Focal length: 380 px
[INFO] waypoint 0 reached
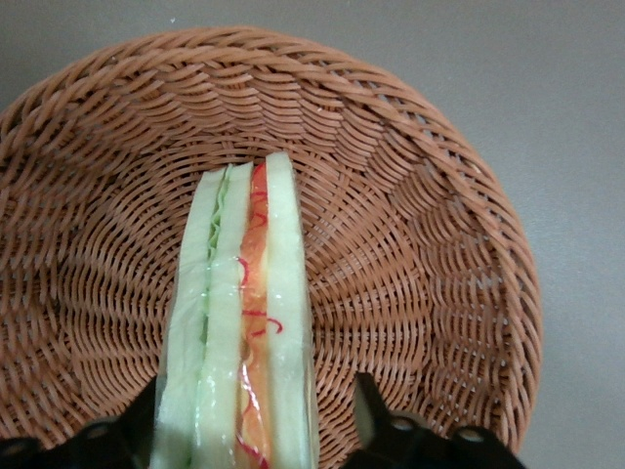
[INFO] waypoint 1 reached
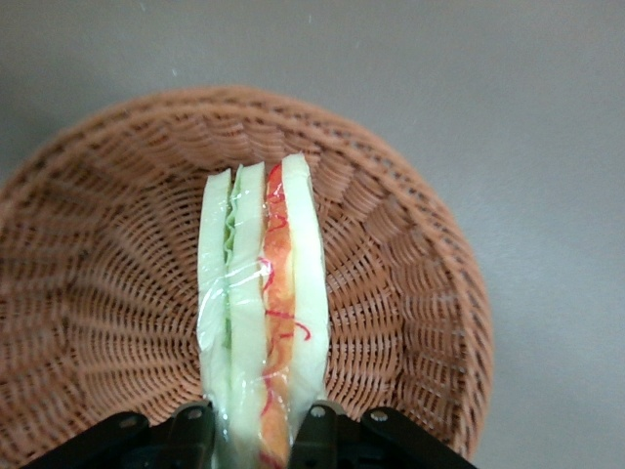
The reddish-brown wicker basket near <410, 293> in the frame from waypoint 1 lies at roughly 23 cm from the camera.
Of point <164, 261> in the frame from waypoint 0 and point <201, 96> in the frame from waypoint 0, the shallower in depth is point <201, 96> in the frame from waypoint 0.
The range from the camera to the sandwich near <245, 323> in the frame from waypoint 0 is 13 cm.
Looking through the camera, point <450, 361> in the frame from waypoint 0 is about 21 cm away.
